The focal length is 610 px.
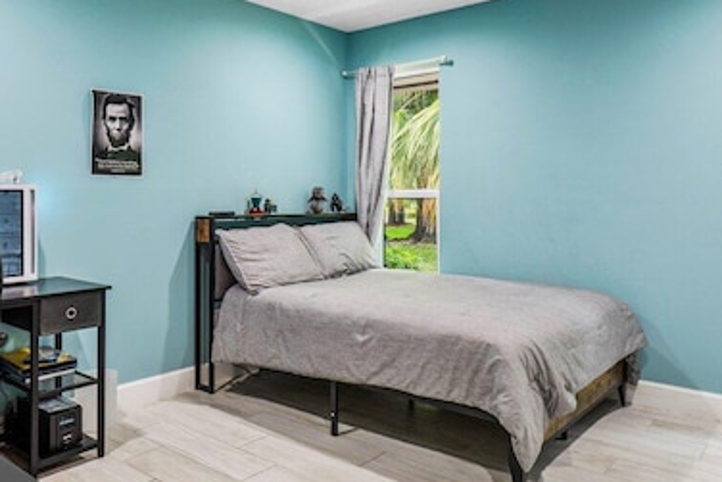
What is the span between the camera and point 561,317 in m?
3.00

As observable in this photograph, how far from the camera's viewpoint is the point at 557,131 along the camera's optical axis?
3979 mm

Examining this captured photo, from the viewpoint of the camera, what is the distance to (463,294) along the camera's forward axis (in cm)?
349

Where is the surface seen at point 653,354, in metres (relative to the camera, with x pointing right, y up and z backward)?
(1.73, -0.66, -3.68)

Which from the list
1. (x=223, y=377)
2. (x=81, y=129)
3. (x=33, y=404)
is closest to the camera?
(x=33, y=404)

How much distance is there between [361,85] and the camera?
4882 millimetres

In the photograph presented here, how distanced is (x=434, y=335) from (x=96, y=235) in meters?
2.00

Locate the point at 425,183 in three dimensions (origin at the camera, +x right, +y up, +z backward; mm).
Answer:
(499, 455, -4751)

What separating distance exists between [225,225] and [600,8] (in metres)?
2.75

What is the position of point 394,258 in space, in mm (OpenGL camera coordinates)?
(270, -132, -4975)

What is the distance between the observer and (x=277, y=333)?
3.48 m

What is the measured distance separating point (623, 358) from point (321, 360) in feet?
5.49

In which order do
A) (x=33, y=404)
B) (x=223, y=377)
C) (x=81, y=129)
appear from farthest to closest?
(x=223, y=377) → (x=81, y=129) → (x=33, y=404)

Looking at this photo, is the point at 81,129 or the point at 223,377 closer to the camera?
the point at 81,129

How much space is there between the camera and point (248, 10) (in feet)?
14.0

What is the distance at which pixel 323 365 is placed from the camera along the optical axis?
10.6 ft

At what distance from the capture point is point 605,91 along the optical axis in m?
3.78

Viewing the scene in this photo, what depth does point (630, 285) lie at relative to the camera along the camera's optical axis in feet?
12.2

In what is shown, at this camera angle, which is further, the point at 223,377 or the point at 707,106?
the point at 223,377

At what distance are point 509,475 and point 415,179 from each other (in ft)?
8.29

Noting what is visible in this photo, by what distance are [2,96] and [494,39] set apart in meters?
3.07

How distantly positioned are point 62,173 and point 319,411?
1.97m

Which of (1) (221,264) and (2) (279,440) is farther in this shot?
(1) (221,264)
